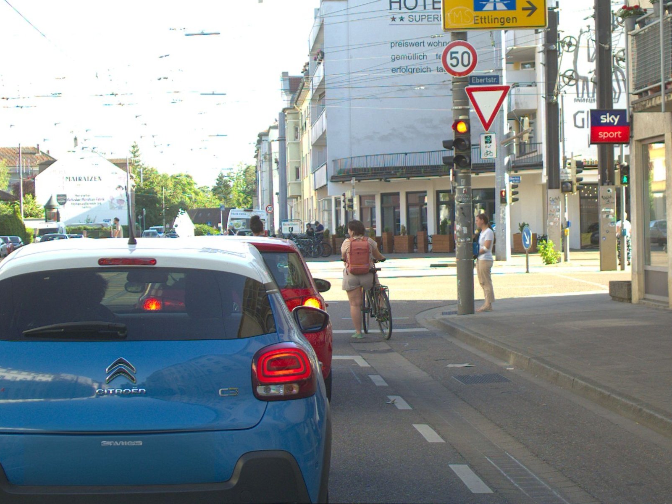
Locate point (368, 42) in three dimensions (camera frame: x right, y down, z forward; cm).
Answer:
(166, -1066, 7376)

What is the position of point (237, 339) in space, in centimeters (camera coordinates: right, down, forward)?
(-38, 34, 563)

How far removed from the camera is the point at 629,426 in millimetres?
11051

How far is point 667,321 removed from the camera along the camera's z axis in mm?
19224

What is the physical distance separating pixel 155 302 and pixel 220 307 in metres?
0.33

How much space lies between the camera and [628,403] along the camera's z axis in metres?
11.6

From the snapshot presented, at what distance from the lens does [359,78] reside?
2912 inches

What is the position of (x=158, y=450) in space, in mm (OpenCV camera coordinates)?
(-683, 756, 5533)

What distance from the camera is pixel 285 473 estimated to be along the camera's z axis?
5.62m

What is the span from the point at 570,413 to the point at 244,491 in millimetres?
6765

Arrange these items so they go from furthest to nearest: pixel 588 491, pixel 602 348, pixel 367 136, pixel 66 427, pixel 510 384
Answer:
1. pixel 367 136
2. pixel 602 348
3. pixel 510 384
4. pixel 588 491
5. pixel 66 427

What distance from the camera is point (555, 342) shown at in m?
16.9

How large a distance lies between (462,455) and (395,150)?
64.5 m

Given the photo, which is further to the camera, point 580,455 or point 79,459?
point 580,455

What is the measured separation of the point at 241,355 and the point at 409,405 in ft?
23.5

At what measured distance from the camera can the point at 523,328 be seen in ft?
62.8

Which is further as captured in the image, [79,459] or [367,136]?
[367,136]

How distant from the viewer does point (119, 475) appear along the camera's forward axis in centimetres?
552

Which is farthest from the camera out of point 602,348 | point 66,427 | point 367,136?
point 367,136

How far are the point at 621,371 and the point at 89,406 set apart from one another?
8.95 m

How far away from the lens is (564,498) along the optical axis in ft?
27.4

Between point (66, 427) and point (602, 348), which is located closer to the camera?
point (66, 427)

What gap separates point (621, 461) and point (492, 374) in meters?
5.81
